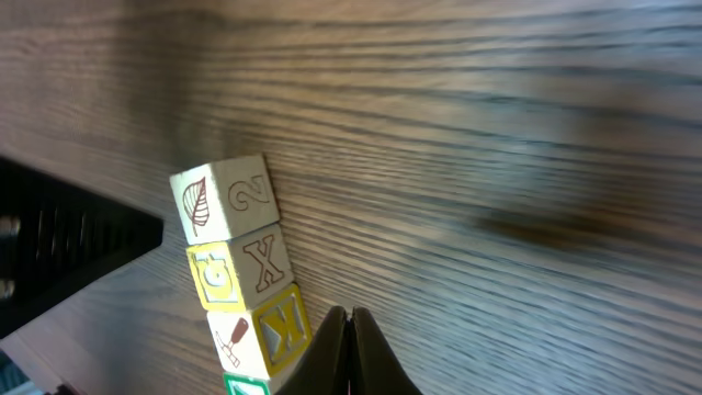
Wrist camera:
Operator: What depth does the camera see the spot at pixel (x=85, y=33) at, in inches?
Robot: ~8.6 inches
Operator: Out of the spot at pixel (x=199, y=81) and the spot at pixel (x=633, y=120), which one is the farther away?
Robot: the spot at pixel (x=199, y=81)
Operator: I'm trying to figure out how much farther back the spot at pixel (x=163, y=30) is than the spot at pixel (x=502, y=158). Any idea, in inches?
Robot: ~2.8 inches
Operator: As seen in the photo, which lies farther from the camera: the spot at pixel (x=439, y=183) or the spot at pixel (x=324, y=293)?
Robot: the spot at pixel (x=324, y=293)
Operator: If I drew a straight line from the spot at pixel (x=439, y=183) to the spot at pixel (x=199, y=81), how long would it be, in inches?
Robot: ~4.9 inches
